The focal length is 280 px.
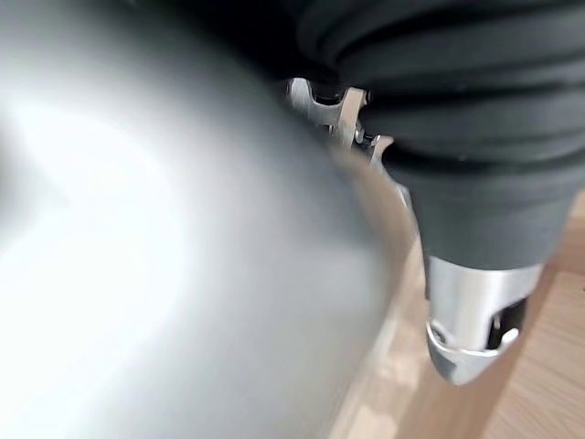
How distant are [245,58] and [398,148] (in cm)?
5.1

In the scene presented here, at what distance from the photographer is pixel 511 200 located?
0.048 meters

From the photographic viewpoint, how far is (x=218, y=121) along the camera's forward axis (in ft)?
0.318

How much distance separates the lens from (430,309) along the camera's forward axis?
7.5 cm

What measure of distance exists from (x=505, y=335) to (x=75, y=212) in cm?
13.2

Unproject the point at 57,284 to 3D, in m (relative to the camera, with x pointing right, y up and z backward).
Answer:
(-0.085, -0.018, -0.100)

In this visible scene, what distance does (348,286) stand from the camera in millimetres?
121

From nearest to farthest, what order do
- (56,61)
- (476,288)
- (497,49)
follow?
1. (497,49)
2. (476,288)
3. (56,61)

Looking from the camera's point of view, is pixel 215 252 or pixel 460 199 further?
pixel 215 252

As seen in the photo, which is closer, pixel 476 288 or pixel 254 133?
pixel 476 288

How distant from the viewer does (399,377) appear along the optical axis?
64.2cm

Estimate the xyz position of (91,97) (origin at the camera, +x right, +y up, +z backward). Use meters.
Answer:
(-0.064, 0.042, -0.089)

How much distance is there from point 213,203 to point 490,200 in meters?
0.085

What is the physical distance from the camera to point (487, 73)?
42 mm

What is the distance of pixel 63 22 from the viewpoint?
8.4 cm

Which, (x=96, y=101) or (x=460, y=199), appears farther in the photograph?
(x=96, y=101)

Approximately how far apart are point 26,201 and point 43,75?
0.040 meters

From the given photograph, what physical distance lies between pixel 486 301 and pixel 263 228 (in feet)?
0.242

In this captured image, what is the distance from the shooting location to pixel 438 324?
7.3 centimetres

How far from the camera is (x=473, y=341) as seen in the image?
69 millimetres

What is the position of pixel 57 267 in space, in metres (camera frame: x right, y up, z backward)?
(-0.084, -0.012, -0.099)

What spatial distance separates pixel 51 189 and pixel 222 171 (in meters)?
0.055

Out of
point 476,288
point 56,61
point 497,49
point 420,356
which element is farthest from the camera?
point 420,356
